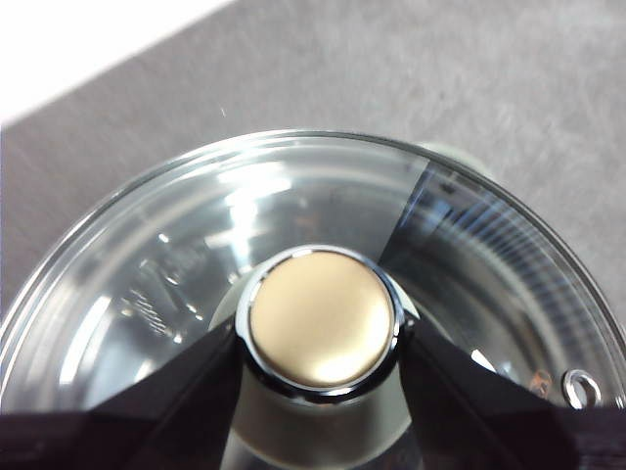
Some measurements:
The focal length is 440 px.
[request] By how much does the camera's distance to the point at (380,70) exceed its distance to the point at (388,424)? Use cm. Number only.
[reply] 36.3
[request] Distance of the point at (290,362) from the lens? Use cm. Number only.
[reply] 10.5
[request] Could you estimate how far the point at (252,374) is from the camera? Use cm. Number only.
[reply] 10.9
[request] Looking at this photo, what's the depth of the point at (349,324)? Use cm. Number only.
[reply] 11.0
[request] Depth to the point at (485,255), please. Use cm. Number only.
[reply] 20.4
